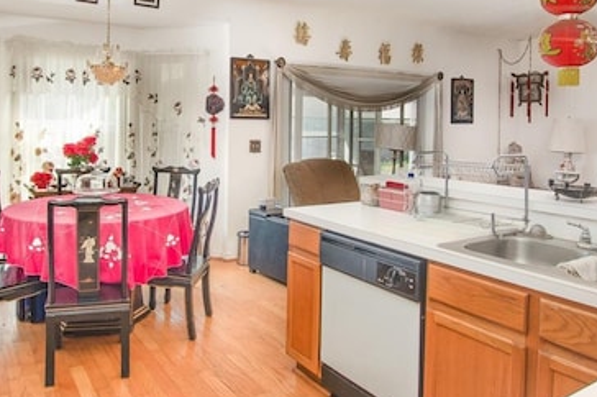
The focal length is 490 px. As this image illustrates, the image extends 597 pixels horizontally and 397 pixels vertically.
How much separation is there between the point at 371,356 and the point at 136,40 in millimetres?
3891

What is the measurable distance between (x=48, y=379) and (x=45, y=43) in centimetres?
305

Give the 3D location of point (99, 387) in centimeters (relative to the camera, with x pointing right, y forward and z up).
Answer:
(-103, 254, -96)

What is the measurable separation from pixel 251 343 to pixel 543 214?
1786mm

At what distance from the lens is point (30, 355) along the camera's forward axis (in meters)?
2.82

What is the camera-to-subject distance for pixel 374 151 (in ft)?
19.6

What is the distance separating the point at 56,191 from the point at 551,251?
10.7 ft

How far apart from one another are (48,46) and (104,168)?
140 centimetres

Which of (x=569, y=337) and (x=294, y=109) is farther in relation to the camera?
(x=294, y=109)

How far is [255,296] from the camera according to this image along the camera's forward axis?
3964mm

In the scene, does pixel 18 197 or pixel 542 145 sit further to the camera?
pixel 542 145

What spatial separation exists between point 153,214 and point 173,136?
200cm

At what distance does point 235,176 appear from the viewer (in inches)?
191

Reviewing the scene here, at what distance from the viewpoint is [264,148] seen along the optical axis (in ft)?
16.4

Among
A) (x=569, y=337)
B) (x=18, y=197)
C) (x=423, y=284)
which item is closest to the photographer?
(x=569, y=337)

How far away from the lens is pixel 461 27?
6167 millimetres

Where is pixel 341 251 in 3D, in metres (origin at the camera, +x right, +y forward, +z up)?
(0.19, 2.37, -0.24)

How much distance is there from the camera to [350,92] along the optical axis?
5489mm

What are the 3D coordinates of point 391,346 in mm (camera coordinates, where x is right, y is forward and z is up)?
(378, 2211, -613)

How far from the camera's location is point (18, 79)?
4.08 m

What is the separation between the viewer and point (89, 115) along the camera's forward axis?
4.50m

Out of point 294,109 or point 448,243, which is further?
point 294,109

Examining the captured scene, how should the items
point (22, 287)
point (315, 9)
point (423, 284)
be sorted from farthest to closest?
point (315, 9) → point (22, 287) → point (423, 284)
